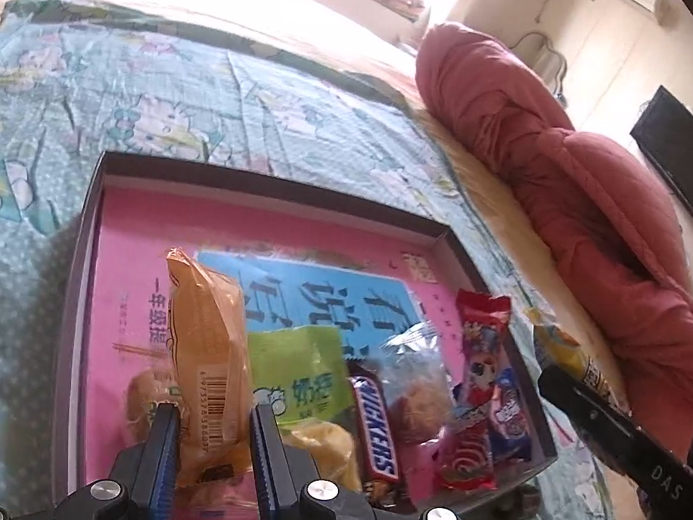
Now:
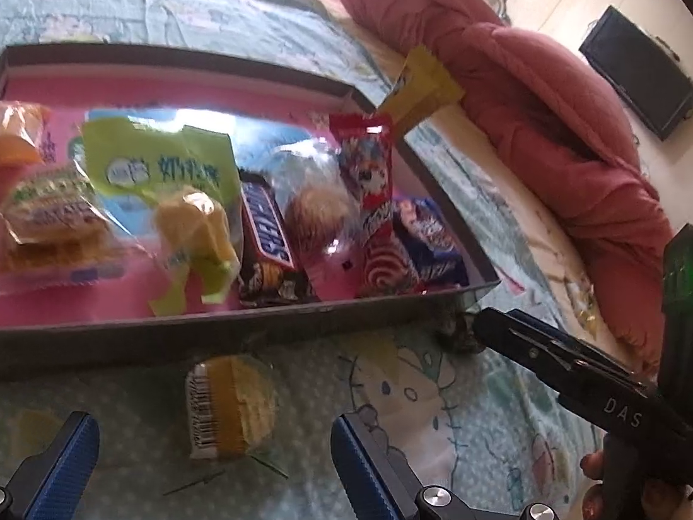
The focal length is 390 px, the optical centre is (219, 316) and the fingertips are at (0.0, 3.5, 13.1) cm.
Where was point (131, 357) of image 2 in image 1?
out of view
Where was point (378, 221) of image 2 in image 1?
[477, 418]
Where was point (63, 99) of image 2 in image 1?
[166, 228]
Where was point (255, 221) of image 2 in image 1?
[369, 433]
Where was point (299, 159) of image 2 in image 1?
[410, 354]
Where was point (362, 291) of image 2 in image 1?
[445, 480]
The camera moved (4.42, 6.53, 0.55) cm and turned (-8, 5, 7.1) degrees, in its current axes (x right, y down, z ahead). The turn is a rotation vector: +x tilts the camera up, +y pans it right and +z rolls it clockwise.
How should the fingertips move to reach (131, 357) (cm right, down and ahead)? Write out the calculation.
In image 1: out of view, so can't triangulate
Depth ≈ 13.7 cm
Right of the camera = (x - centre x) × depth / focal length = (131 - 219) × 13.7 / 390 = -3.1 cm
Down from the camera = (y - centre y) × depth / focal length = (357 - 316) × 13.7 / 390 = 1.4 cm
From the fingertips = (right, down, depth) - fingertips = (-3.1, 1.4, 13.7) - (0.0, 3.5, 13.1) = (-3.1, -2.1, 0.6) cm
Is that point where the fingertips would close? maybe
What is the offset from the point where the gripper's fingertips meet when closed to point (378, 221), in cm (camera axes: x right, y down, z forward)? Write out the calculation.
In image 1: (477, 418)
Lens distortion: too large to triangulate
Depth ≈ 18.1 cm
Right of the camera ≈ 8.0 cm
Down from the camera ≈ -4.8 cm
From the fingertips = (right, down, depth) - fingertips = (8.0, -4.8, 18.1) - (0.0, 3.5, 13.1) = (8.0, -8.3, 5.0) cm
Is that point where the fingertips would close? no
